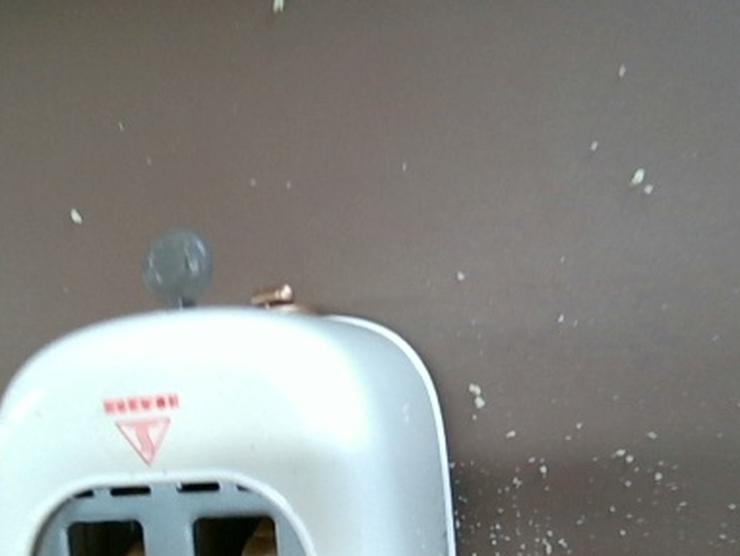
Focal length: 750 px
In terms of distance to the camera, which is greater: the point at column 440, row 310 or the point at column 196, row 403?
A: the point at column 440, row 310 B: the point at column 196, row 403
A
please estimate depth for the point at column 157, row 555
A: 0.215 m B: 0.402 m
A
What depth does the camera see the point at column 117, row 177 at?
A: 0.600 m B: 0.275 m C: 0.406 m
C
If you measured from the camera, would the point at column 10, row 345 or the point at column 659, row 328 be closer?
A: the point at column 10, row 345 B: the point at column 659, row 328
B
